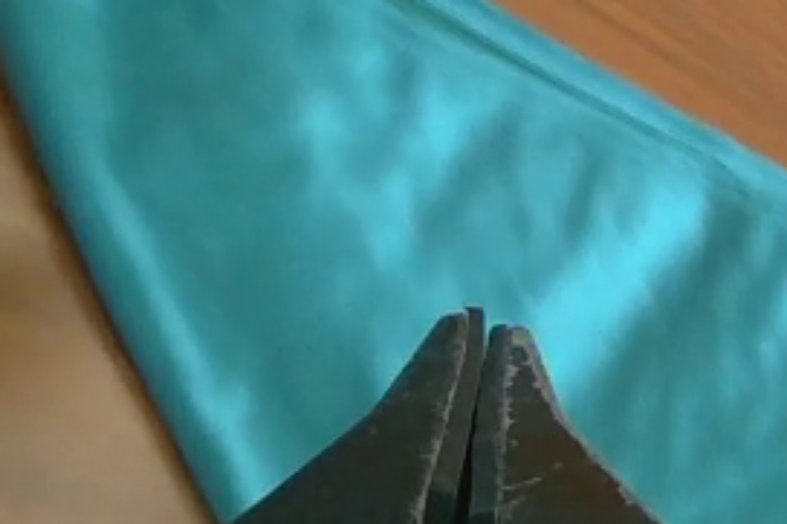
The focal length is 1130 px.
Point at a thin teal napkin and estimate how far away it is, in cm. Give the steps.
Position in the image: (308, 149)
Edge pixels: (204, 491), (495, 11)
Span in pixels = √((495 - 204)² + (491 - 11)²) = 561 px
Actual span ≈ 12.0 cm
Depth = focal length × actual span / span in pixels = 1130 × 12.0 / 561 = 24.2 cm
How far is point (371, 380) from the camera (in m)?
0.24
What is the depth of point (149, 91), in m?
0.20
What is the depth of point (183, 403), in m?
0.21
